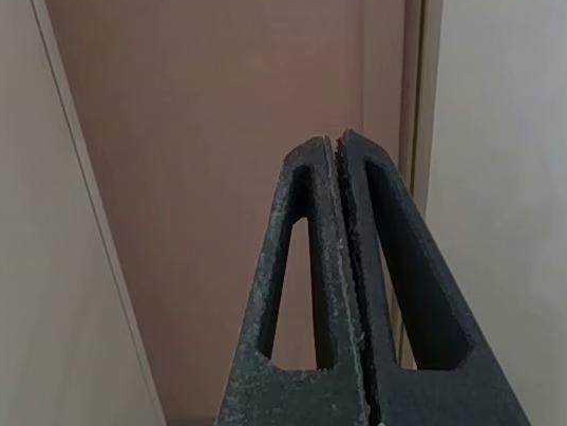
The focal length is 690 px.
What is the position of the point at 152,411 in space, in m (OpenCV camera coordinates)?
(-0.134, 0.202, 0.706)

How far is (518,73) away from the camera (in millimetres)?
550

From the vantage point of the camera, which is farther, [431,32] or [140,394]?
[140,394]

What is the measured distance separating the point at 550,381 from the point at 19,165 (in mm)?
658

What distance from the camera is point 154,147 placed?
667 millimetres

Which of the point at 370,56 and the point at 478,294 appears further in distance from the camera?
the point at 478,294

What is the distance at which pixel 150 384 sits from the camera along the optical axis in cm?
70.4

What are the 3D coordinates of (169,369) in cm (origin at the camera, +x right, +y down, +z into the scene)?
(-14.6, 19.9, 88.4)

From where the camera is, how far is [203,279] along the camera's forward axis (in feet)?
2.564

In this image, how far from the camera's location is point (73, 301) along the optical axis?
48.9cm

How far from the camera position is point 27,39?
17.05 inches

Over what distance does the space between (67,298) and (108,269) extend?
0.105m

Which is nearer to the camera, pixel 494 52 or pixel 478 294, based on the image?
pixel 494 52

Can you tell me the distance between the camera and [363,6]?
1.847 ft

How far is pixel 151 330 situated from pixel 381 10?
1.574ft

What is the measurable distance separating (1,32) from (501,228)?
18.42 inches

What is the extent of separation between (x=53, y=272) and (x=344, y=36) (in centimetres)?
31.4

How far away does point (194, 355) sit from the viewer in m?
0.866

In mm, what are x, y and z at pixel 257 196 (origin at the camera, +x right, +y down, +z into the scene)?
(-28, -17, 705)

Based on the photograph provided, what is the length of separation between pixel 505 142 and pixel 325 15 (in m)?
0.188

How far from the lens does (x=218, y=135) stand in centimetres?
66.1
